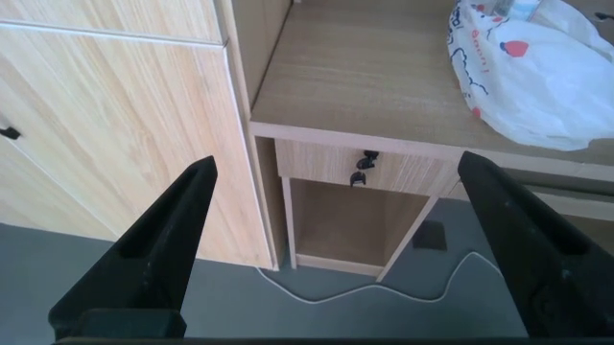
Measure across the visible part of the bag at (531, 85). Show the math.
Real size ≈ 15.1 cm
Edge pixels: (531, 20), (531, 144)
Apparent size = 144 − 20 = 124 px
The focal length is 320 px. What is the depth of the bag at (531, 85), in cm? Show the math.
Distance = focal length × real size / apparent size = 320 × 15.1 / 124 = 39.0 cm
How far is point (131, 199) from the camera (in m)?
0.72
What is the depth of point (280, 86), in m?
0.49
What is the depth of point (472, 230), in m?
1.16
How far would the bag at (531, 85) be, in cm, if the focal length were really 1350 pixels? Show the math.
Distance = focal length × real size / apparent size = 1350 × 15.1 / 124 = 164.4 cm
